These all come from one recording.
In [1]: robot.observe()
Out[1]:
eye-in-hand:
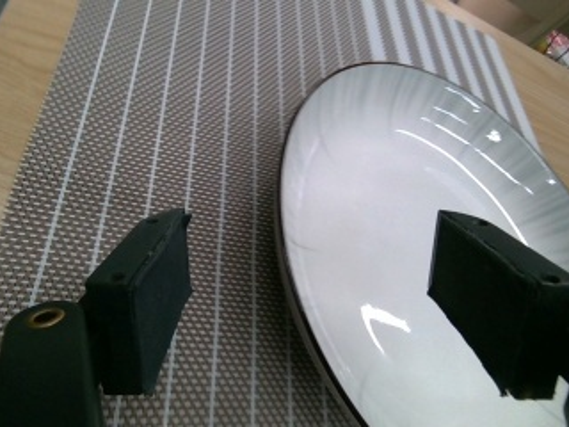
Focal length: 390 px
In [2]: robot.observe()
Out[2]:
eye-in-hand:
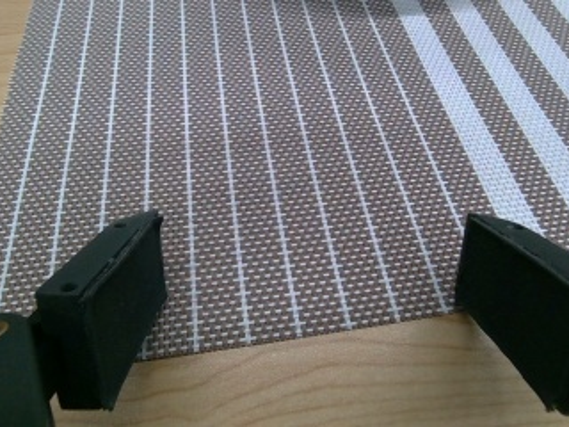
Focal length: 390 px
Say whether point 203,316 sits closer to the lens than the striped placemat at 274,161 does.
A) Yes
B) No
A
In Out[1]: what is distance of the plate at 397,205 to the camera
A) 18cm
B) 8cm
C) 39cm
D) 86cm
A
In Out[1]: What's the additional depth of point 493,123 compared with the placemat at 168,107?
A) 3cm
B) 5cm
B
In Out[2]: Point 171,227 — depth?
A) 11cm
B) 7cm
A
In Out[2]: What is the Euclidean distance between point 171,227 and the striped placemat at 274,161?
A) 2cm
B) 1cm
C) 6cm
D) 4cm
D
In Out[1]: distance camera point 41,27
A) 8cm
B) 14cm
B
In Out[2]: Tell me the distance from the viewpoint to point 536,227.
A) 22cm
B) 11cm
B
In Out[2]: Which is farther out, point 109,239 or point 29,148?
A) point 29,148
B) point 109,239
A
